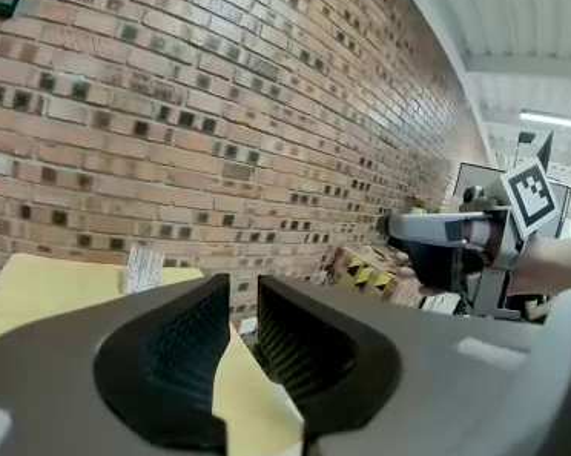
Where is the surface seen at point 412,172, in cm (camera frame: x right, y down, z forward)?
(95.3, -36.8, 164.1)

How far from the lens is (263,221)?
0.921m

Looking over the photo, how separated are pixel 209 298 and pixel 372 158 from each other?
1304 mm

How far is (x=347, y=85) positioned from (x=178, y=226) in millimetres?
922

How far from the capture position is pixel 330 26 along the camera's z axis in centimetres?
73.0

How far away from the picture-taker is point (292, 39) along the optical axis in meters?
0.657

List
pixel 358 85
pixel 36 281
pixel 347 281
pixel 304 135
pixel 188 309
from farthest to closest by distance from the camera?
pixel 347 281 > pixel 358 85 > pixel 304 135 > pixel 36 281 > pixel 188 309

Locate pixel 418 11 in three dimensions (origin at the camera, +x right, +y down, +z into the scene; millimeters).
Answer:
(1013, -1376, 1082)

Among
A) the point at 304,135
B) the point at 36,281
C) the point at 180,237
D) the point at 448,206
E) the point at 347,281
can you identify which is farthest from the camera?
the point at 448,206

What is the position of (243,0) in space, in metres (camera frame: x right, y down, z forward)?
(-0.102, -0.703, 0.494)

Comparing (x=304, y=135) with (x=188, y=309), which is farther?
(x=304, y=135)

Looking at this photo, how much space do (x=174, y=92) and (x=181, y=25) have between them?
0.204 meters

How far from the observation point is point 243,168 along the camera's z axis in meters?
0.762

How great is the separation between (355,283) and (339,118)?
0.824 metres

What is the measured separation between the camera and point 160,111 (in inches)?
20.34

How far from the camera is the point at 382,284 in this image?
44.82 inches

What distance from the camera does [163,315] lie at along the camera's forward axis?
7.3 centimetres

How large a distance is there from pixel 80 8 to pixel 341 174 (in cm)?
117.9

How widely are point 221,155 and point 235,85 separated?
0.771 feet

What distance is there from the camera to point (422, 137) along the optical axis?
1.583m

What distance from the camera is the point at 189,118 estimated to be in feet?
1.894

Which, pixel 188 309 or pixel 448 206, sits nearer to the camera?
pixel 188 309

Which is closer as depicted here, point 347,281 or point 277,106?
point 277,106
